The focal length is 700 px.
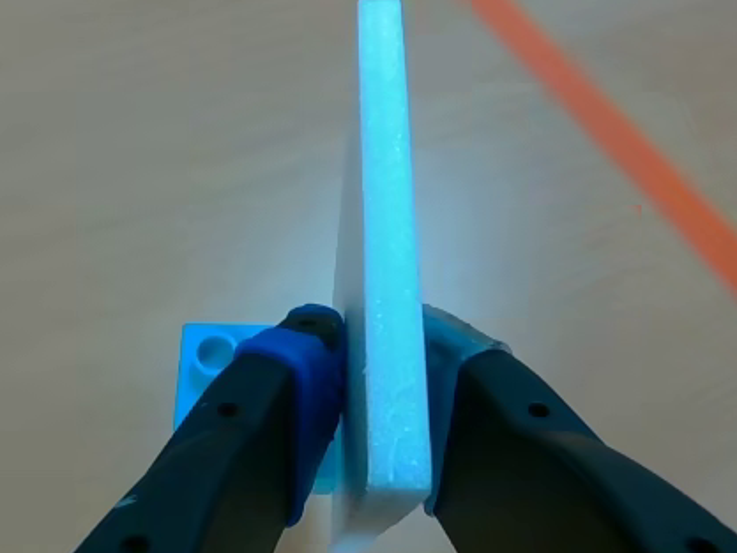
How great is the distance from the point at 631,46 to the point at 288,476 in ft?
0.889

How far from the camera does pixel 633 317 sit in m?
0.235

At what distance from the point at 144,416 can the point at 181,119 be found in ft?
0.379

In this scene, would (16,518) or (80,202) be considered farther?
(80,202)

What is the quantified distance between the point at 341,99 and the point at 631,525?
220 mm

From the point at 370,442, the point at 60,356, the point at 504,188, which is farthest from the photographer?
the point at 504,188

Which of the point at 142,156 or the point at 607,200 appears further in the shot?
the point at 607,200

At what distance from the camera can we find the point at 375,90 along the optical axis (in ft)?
0.352

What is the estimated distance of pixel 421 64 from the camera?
28.7 centimetres

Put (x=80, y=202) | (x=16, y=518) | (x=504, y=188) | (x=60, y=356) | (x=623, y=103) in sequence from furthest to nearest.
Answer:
(x=623, y=103) > (x=504, y=188) > (x=80, y=202) > (x=60, y=356) > (x=16, y=518)

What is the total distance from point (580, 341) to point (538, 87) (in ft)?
0.380

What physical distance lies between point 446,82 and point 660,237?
100 millimetres

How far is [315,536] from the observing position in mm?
181

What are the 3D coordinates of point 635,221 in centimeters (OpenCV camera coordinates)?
(9.5, -1.9, 25.8)

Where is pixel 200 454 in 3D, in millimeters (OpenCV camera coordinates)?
(-21, 23, 86)

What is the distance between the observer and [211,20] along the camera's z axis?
28.4cm

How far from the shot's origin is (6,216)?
0.219 meters

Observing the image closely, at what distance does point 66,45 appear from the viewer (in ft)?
0.870

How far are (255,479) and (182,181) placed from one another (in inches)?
6.48

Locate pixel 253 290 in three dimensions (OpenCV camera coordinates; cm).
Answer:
(-3.7, 0.5, 21.9)

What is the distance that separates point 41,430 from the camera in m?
0.184

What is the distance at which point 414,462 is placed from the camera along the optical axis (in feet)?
0.282

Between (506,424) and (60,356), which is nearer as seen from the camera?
(506,424)
